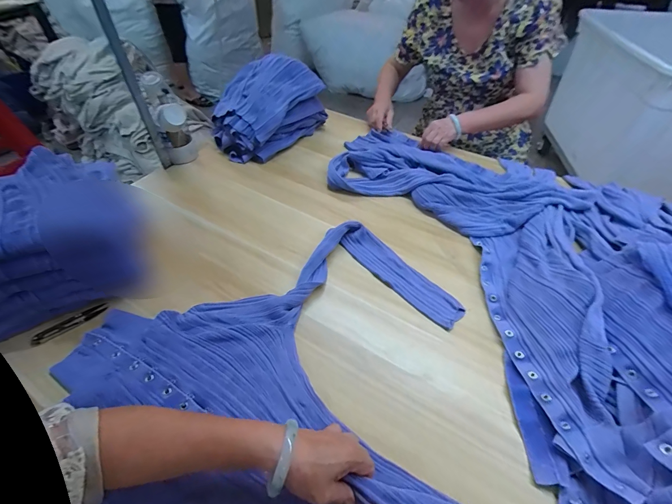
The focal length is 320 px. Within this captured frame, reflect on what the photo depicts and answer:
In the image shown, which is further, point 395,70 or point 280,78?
point 395,70

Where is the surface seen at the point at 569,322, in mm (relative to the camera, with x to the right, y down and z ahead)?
(351, 106, 486)

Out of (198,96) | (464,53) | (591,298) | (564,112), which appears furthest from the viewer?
(198,96)

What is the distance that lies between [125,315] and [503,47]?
1.024m

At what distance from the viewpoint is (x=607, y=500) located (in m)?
0.372

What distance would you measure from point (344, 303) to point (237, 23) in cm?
242.3

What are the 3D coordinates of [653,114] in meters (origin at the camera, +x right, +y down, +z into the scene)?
(1.229, -0.532, 1.252)

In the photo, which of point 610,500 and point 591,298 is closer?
point 610,500

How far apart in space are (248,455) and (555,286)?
0.509 m

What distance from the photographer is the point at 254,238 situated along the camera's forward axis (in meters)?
0.680

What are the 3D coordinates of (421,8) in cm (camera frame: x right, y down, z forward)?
(23.5, -66.8, 88.6)

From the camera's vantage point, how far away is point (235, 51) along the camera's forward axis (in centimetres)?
232.0

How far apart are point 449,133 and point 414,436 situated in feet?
2.384

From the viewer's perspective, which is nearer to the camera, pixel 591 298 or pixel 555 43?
pixel 591 298

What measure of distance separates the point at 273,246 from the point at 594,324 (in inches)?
21.56

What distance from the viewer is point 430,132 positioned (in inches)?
33.50

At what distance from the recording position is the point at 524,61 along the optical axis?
0.819 m

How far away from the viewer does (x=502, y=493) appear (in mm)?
390

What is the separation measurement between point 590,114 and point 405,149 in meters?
1.332

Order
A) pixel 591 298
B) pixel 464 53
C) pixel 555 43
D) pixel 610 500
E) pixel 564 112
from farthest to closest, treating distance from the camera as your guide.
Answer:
1. pixel 564 112
2. pixel 464 53
3. pixel 555 43
4. pixel 591 298
5. pixel 610 500

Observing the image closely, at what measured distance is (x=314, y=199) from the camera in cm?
74.4

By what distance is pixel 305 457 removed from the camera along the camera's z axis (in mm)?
322

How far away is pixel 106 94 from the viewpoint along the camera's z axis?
1.628 meters
